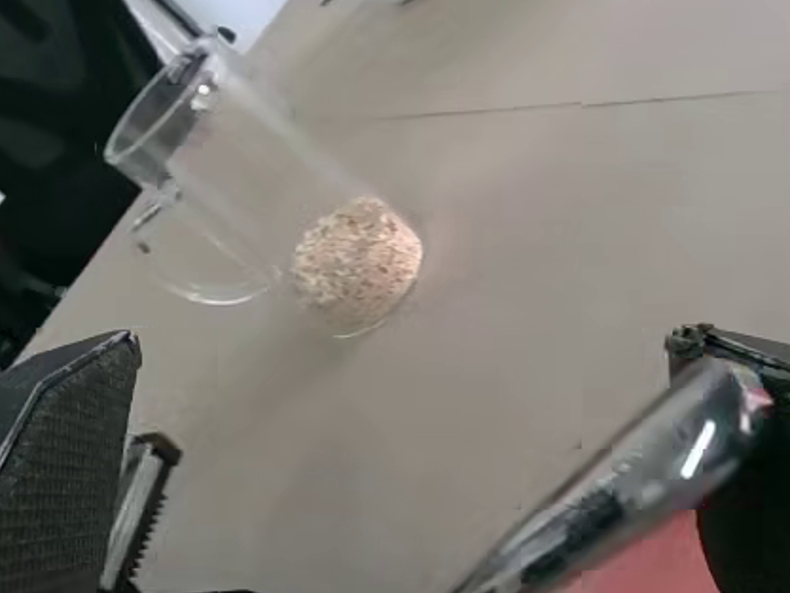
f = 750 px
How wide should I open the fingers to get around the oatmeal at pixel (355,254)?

About 5.1 centimeters.

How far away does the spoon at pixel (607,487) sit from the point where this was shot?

Depth: 7.8 centimeters.

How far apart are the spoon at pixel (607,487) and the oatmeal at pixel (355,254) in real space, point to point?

Looks like 22.4 centimeters.

